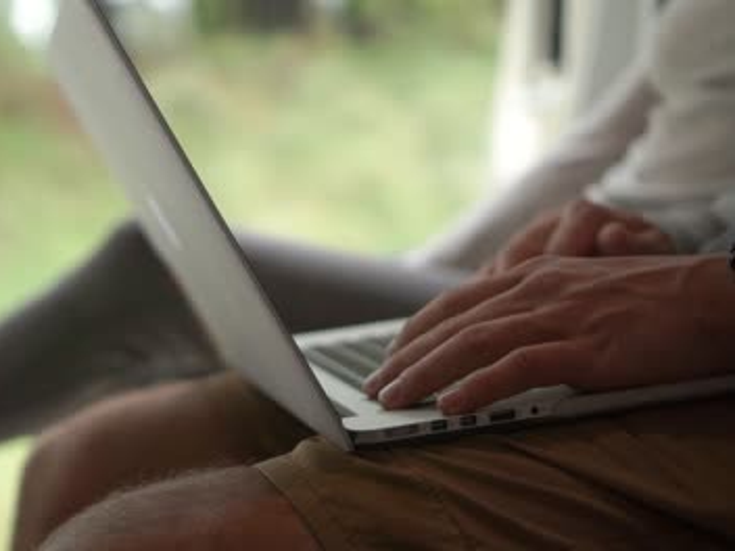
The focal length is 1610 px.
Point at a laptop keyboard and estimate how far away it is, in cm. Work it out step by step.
Location: (353, 360)
Edge pixels: (303, 349), (435, 397)
Span in the image = sqrt((435 - 303)^2 + (397 - 349)^2) = 140 px
Physical span: about 10.0 cm
Distance from the camera = focal length * physical span / span in the image = 1610 * 10.0 / 140 = 115.0 cm
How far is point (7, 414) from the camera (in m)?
1.514
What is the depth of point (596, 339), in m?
0.996
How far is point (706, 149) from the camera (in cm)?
132.6
